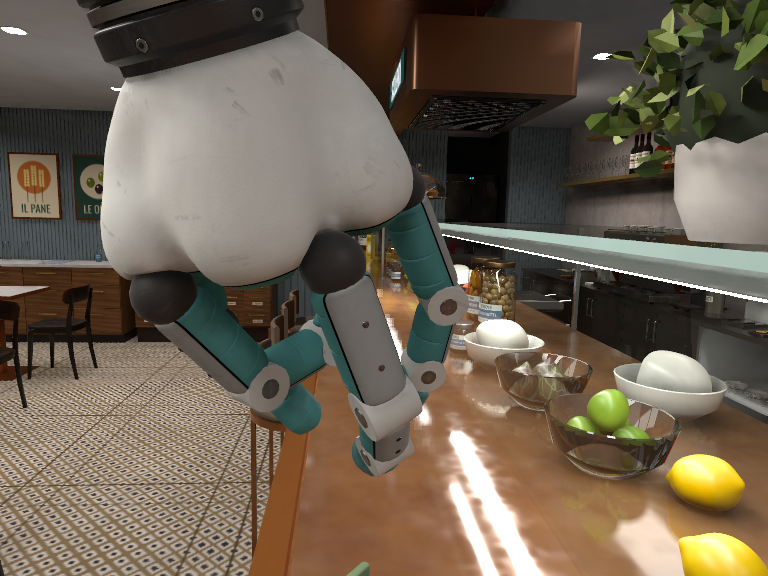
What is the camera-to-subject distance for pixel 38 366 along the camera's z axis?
5.031 meters

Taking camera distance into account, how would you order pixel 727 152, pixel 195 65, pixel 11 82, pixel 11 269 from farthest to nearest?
1. pixel 11 269
2. pixel 11 82
3. pixel 727 152
4. pixel 195 65

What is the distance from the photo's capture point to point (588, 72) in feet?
13.222

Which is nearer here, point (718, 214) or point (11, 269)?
point (718, 214)

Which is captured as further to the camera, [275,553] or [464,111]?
[464,111]

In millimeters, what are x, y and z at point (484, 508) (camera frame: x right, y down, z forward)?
(111, 245, 596)

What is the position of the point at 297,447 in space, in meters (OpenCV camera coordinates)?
(-0.120, 0.221, 0.744)

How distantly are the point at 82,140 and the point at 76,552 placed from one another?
5138 mm

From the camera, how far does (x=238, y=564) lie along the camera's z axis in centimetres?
228.2

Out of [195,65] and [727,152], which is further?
[727,152]

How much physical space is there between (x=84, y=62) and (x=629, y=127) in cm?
466.0

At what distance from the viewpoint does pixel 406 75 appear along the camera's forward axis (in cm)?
230.5

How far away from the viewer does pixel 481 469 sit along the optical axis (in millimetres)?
688

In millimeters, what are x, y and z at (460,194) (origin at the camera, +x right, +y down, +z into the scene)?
(968, -1183, 6795)

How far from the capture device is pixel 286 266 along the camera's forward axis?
143 mm

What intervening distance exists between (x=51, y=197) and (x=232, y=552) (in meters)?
5.364

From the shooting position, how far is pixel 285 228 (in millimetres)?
139

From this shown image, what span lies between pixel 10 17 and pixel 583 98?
437.6cm

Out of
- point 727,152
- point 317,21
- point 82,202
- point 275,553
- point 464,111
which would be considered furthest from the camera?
point 82,202

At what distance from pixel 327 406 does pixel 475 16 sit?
1.833 meters

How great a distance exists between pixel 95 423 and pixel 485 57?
3.445m

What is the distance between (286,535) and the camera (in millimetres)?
541

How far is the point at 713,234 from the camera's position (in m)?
0.409
